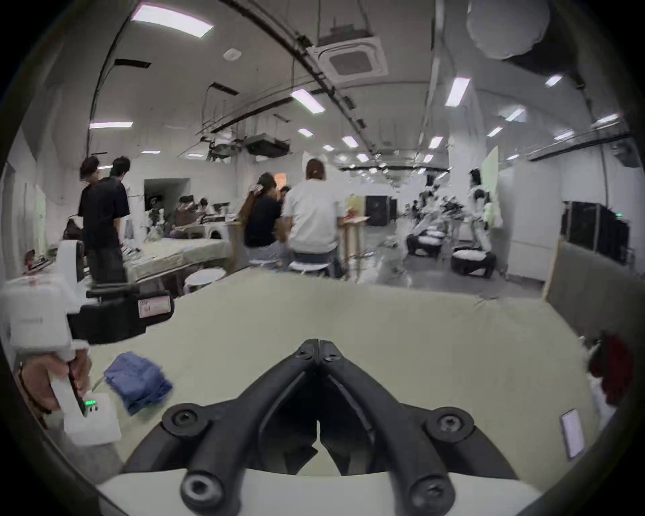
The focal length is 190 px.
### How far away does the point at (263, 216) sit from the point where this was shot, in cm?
148.8 cm

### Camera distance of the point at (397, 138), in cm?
641.4 cm

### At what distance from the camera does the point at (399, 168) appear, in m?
6.536 m

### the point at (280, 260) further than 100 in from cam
no

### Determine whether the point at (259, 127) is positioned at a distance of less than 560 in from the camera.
yes

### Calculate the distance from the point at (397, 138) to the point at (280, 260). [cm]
764.3 cm

